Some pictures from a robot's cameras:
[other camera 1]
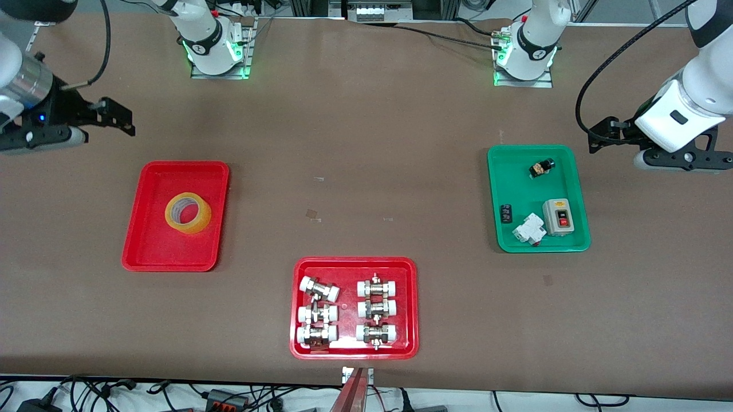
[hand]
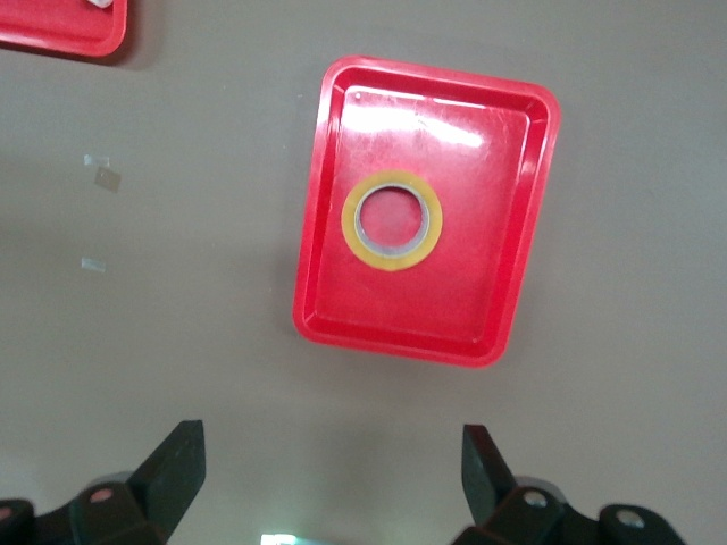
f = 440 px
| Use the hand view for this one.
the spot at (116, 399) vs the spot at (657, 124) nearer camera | The spot at (657, 124) |
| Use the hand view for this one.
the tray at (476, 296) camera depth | 553 mm |
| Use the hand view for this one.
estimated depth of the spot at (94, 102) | 515 mm |
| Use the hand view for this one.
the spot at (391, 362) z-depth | 575 mm |
